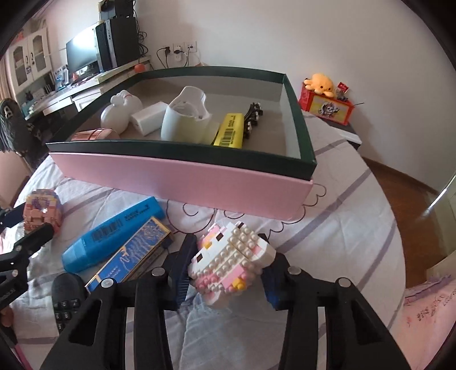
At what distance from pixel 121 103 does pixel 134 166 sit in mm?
142

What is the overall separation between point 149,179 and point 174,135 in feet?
0.172

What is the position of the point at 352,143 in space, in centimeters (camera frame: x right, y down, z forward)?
(77.0, -31.0, 82.0)

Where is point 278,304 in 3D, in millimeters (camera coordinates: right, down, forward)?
(23, 48, 63)

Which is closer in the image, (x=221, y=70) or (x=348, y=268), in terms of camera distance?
(x=348, y=268)

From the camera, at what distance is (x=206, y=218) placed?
135mm

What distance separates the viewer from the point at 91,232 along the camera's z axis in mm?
109

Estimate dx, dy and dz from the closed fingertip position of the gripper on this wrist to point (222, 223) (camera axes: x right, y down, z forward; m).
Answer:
(-0.002, -0.015, 0.003)

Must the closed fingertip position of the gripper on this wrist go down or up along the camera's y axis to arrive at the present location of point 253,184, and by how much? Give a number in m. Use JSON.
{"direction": "up", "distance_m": 0.043}

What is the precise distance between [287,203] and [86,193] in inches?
7.77

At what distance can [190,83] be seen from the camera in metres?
0.271

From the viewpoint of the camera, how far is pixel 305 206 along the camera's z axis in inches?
5.49

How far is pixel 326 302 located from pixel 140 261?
0.111 m

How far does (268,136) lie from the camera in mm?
197

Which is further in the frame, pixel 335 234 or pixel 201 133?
pixel 201 133

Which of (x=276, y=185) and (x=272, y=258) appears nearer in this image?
(x=272, y=258)

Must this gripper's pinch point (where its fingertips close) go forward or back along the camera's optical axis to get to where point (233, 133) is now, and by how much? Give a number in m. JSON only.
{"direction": "forward", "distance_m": 0.032}

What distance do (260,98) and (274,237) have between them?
25.0 cm

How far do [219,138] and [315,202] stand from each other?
10.6cm

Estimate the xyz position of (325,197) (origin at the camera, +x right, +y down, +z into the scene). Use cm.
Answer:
(9.4, 0.3, 14.5)

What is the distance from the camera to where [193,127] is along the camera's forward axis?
0.492 ft

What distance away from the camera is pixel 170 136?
156 mm

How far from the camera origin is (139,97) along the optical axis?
0.282 meters

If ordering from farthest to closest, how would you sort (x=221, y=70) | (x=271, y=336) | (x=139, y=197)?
(x=221, y=70) > (x=139, y=197) > (x=271, y=336)

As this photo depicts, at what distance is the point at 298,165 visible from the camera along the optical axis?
0.093 meters

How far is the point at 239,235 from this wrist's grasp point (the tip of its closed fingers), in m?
0.046

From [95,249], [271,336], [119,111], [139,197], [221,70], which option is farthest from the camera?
[221,70]
